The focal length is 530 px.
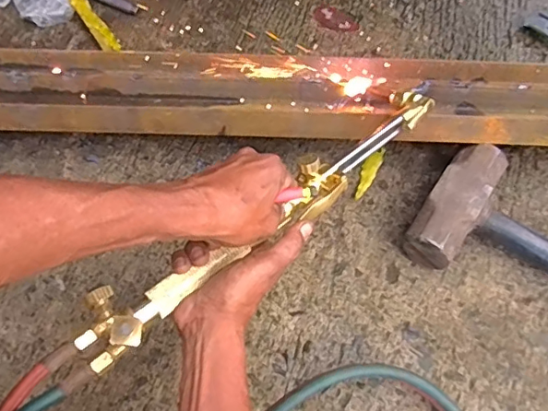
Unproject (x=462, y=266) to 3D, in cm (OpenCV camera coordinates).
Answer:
(22.2, 7.2, 62.8)

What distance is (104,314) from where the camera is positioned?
449 millimetres

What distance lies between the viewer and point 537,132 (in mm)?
620

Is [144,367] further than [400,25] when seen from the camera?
No

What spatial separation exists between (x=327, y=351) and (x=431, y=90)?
0.34 m

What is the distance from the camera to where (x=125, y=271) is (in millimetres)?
637

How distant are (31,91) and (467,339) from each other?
2.003ft

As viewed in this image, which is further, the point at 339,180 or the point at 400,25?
the point at 400,25

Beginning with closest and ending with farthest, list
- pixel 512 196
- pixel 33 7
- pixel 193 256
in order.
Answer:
pixel 193 256, pixel 512 196, pixel 33 7

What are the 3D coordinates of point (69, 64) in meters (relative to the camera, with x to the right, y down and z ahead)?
(-0.285, -0.197, 0.745)

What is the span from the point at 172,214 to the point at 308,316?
0.29 metres

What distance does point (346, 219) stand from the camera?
66.0cm

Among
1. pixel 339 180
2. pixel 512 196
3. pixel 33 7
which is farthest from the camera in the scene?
pixel 33 7

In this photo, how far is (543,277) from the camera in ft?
2.04

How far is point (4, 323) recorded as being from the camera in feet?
2.00

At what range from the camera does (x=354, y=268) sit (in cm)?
63.2

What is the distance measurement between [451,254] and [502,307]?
87mm

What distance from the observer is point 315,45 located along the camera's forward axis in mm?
782

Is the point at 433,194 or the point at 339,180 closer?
the point at 339,180

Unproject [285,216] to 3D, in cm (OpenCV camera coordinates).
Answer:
(1.1, 1.0, 52.0)

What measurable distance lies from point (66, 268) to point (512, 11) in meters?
0.73

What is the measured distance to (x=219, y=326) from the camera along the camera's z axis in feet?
1.43

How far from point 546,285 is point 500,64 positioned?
11.83 inches
